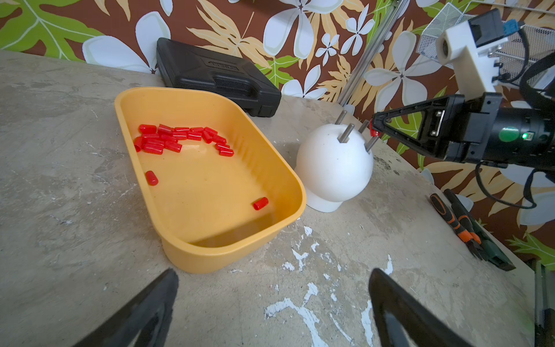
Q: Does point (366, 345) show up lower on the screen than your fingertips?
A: Yep.
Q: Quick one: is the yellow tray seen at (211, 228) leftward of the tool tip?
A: Yep.
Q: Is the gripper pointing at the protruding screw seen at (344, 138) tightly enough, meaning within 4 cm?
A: Nope.
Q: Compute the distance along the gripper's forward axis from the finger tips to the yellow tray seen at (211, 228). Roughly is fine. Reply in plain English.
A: Looks like 11 cm.
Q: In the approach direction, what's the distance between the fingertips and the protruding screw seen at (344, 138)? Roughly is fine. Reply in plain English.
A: Approximately 20 cm.
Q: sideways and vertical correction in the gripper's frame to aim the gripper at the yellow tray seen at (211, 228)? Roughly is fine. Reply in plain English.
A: Go 8 cm left and 7 cm down.
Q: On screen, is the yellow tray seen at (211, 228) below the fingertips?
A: Nope.
